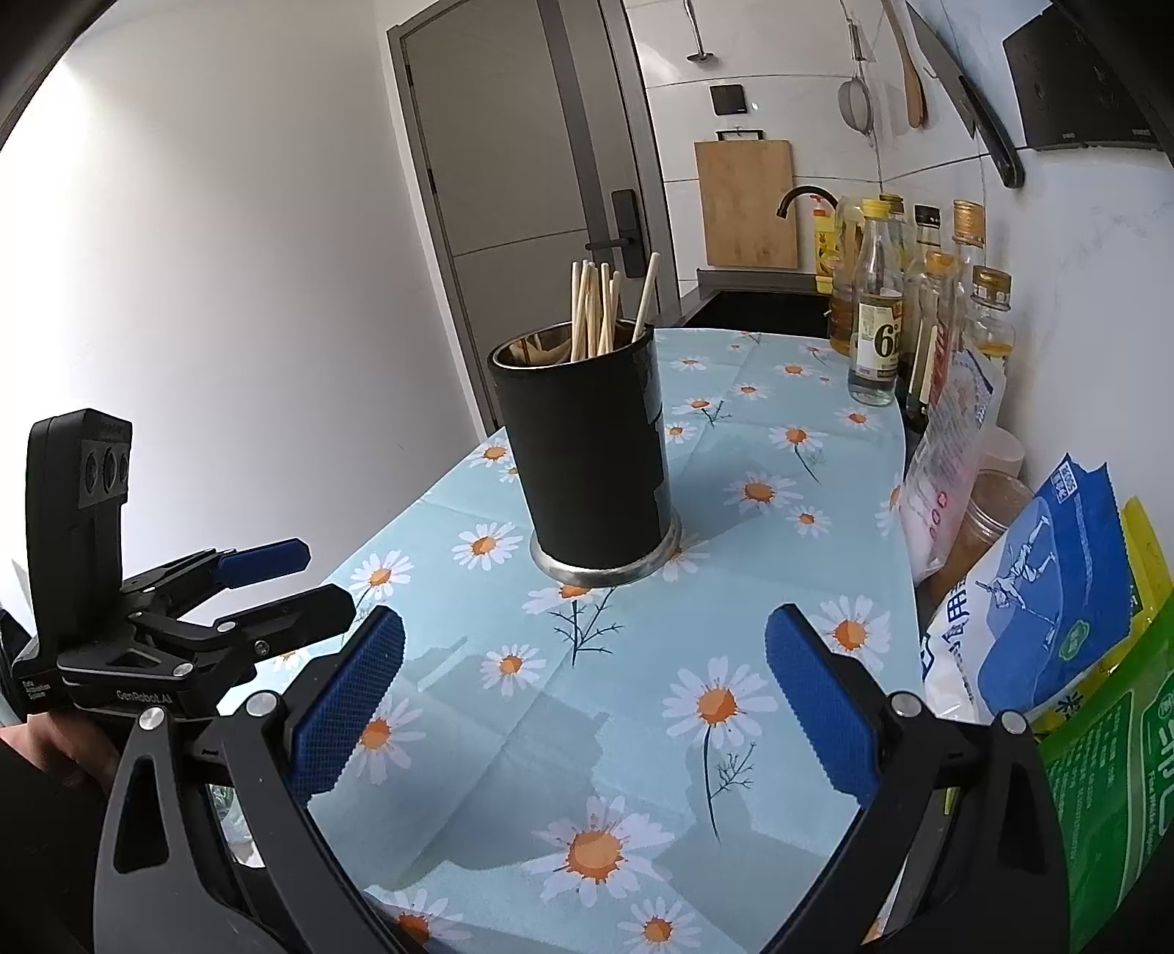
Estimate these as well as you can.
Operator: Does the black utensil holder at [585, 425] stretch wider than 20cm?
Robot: No.
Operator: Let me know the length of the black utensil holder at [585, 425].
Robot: 19.3cm.
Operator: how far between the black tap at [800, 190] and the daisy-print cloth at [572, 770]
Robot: 107.2cm.
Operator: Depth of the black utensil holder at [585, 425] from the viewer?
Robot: 25.2cm.
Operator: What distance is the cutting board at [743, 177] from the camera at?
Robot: 90.5cm.
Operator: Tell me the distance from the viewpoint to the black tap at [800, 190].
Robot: 74.0cm.
